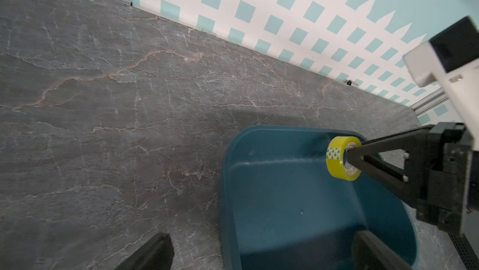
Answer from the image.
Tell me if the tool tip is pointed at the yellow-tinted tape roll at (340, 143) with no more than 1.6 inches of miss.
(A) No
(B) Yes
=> A
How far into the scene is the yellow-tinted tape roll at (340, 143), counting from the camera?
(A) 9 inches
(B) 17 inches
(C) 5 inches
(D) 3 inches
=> A
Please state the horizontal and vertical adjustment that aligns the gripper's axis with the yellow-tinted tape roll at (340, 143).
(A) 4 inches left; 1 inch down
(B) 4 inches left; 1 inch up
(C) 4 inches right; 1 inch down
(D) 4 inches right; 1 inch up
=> C
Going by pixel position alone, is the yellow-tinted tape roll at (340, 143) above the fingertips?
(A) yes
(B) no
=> A
